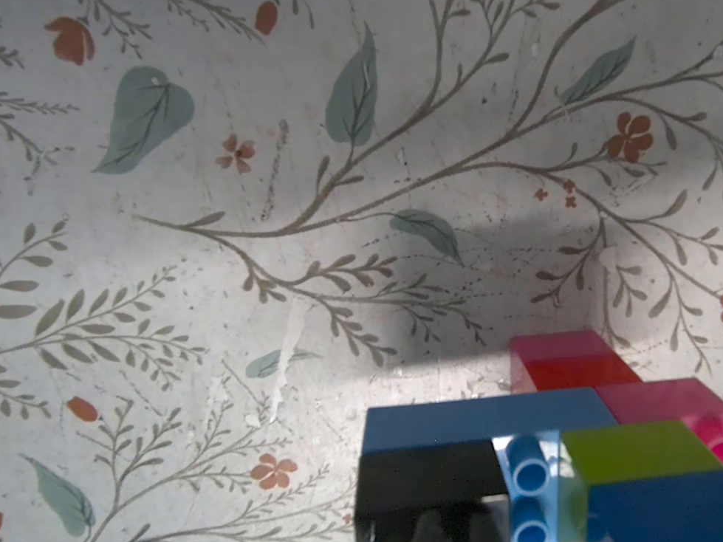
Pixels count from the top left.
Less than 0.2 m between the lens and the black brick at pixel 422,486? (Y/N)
Y

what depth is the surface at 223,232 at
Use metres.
0.167

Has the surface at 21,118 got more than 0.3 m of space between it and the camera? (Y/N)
N

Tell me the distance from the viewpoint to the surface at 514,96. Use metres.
0.150

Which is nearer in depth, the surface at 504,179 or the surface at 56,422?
surface at 504,179

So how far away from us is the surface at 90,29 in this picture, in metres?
0.156

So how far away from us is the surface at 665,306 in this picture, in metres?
0.163

